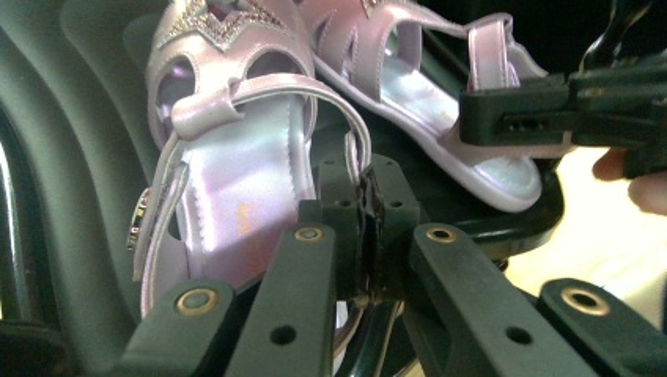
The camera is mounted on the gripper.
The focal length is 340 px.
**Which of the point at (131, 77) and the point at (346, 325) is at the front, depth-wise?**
The point at (346, 325)

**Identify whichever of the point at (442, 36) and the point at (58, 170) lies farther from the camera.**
The point at (442, 36)

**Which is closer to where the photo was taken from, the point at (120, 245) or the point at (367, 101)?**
The point at (120, 245)

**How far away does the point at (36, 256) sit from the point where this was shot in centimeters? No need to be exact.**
12 cm

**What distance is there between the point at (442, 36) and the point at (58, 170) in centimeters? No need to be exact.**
24 cm

